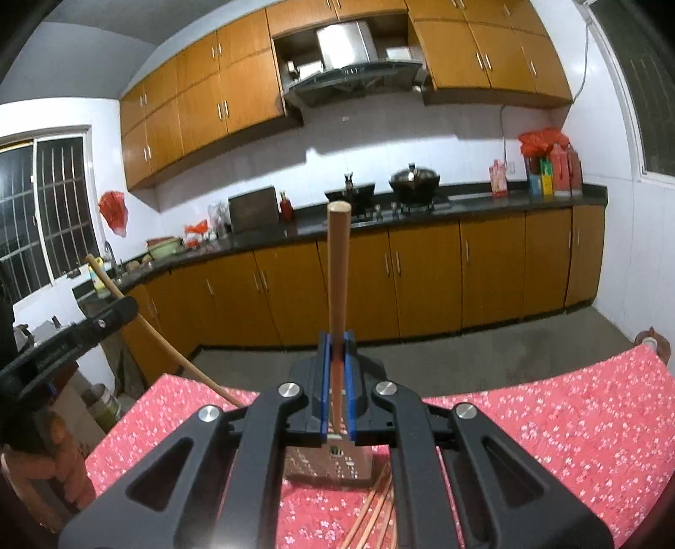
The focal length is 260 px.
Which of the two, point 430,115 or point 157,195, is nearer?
point 430,115

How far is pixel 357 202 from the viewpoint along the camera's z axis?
4.717 feet

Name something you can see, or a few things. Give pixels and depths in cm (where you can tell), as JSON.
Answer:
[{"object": "perforated utensil holder", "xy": [338, 465], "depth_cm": 23.7}, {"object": "red floral tablecloth", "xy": [570, 422]}]

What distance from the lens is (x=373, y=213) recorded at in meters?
1.42

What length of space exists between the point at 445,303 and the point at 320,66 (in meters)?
1.83

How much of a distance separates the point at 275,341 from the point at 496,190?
1.83 meters

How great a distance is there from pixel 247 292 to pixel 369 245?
0.79m

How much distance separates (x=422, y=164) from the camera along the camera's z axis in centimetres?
161.2

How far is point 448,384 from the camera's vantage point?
43.73 inches

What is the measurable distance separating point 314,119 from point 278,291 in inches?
48.39

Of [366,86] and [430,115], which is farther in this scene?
[430,115]

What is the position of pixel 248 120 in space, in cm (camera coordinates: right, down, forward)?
(-54.6, -96.5, 133.8)

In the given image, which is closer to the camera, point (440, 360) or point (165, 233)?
point (440, 360)

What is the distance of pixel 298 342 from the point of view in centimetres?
160.4

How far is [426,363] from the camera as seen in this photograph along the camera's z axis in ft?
4.23

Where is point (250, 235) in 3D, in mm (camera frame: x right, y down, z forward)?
(-588, -278, 1701)

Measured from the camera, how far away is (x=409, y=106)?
4.855ft

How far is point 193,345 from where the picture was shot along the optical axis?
5.670 feet
